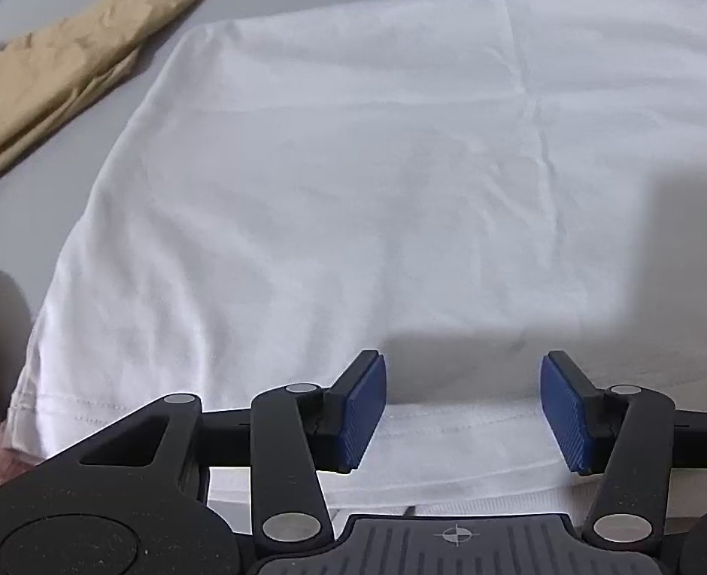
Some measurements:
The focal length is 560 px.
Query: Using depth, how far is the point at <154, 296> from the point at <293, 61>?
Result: about 0.136 metres
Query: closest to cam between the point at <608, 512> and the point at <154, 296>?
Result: the point at <608, 512>
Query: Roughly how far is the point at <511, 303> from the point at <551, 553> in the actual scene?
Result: about 0.127 metres
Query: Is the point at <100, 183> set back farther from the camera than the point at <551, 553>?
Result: yes
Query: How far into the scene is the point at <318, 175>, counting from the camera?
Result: about 0.219 metres
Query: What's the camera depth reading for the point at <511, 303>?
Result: about 0.178 metres
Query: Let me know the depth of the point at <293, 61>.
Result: about 0.262 metres
